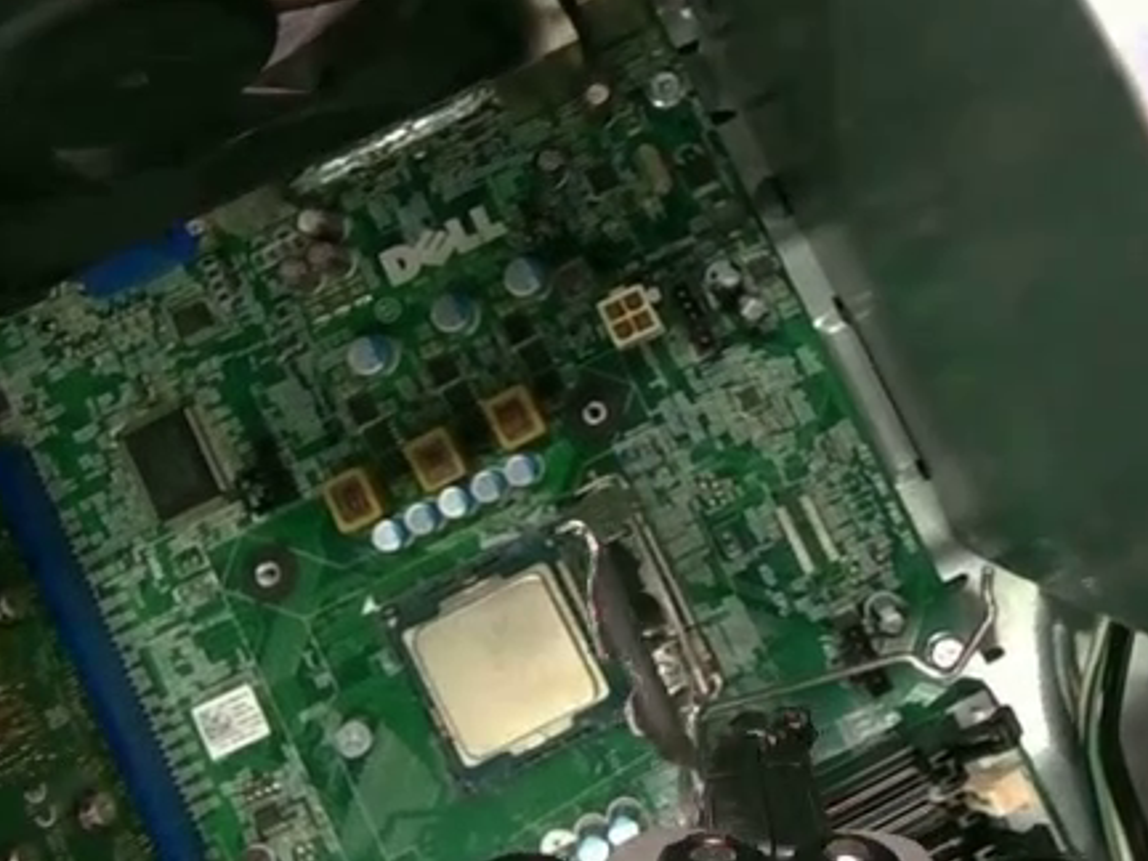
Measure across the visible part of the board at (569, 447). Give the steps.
Actual size ~ 15.8 cm
Opposite edges: (128, 664), (813, 328)
Size in the image = sqrt((813 - 128)**2 + (664 - 328)**2) = 763 px
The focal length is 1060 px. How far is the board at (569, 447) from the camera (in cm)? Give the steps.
Distance from the camera = focal length * actual size / size in the image = 1060 * 15.8 / 763 = 22.0 cm
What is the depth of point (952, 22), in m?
0.110
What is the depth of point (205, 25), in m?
0.124
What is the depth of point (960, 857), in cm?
21.1
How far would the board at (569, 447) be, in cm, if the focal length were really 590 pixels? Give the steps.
Distance from the camera = focal length * actual size / size in the image = 590 * 15.8 / 763 = 12.2 cm
